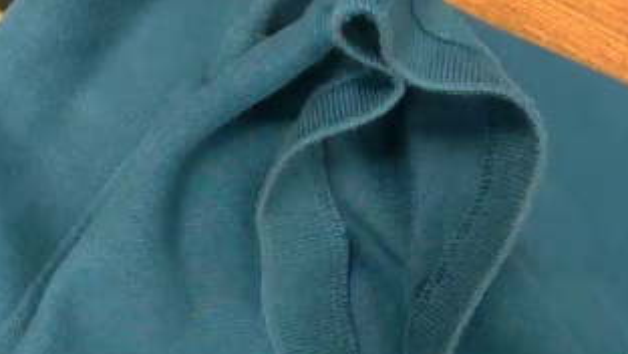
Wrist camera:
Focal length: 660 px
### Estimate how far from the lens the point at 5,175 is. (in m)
That's 0.220m.

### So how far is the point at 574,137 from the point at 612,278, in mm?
Around 63mm, point to point.

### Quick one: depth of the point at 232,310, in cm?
It's 21.5cm away.

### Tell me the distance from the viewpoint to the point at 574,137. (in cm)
Close to 28.2cm.

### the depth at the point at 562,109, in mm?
I'd say 281mm.

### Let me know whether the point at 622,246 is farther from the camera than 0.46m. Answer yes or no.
no

